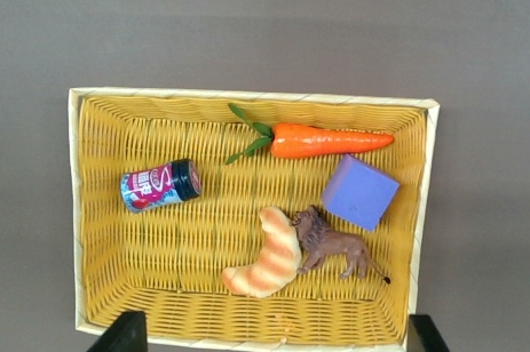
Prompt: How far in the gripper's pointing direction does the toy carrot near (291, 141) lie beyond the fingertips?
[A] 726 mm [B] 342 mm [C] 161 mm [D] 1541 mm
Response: [B] 342 mm

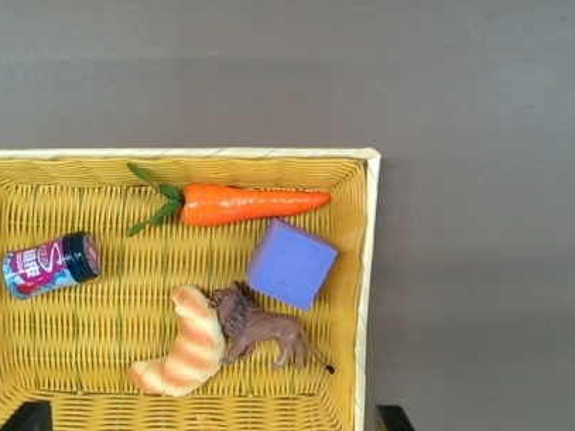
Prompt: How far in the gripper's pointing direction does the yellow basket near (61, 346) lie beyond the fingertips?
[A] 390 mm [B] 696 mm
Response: [A] 390 mm

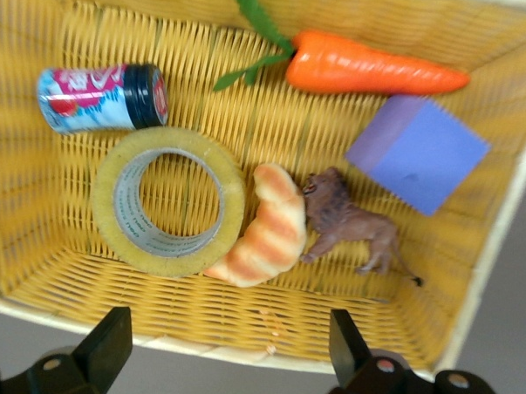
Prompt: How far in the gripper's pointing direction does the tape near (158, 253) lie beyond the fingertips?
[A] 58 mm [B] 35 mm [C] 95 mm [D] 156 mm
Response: [C] 95 mm

